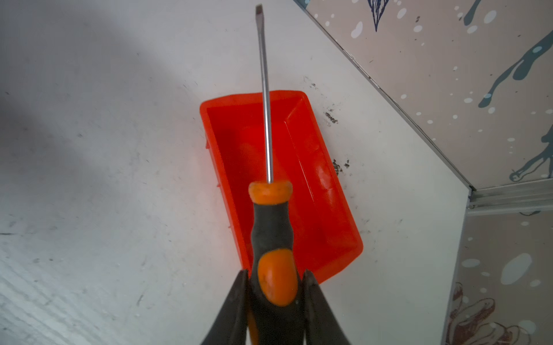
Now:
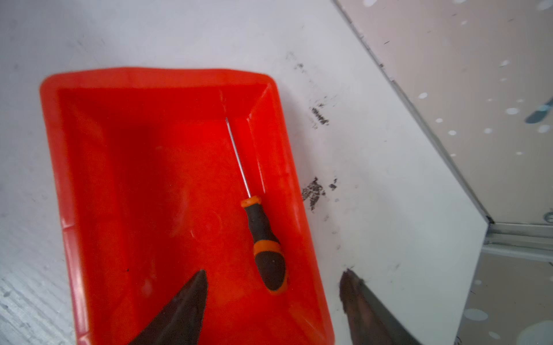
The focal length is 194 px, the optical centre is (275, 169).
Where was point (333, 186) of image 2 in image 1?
[347, 165]
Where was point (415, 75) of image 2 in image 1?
[395, 82]
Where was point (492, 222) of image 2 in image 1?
[474, 190]
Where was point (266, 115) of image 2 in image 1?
[303, 117]
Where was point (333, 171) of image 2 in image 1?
[346, 155]
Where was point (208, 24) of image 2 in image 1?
[252, 64]
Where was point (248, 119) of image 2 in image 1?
[285, 121]
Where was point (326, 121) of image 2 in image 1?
[336, 120]
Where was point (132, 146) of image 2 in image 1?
[223, 144]
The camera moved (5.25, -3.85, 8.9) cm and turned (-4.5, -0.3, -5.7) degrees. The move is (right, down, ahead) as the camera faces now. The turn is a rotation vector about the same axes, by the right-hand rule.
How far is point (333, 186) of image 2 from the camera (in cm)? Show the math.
Same point in image 1: (347, 165)
Lens distortion: small
Without the rotation = (347, 165) rotated by (4.5, 0.3, 5.7) degrees = (349, 157)
Shift in y = 157 - 186 = -29 px
Pixels from centre = 157 - 169 = -12 px
Depth = (focal length * move down - pixels from centre * move ahead) / shift = (194 * (-3.85) - (-12) * 8.9) / (-29) = (-746.9 - (-106.8)) / (-29) = -640.1 / (-29) = 22.1 cm
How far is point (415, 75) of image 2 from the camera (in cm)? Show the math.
Same point in image 1: (395, 82)
Lens distortion: small
Without the rotation = (395, 82) rotated by (4.5, 0.3, 5.7) degrees = (410, 76)
Shift in x = 410 - 415 = -5 px, too small to triangulate
Depth ≈ 30.8 cm
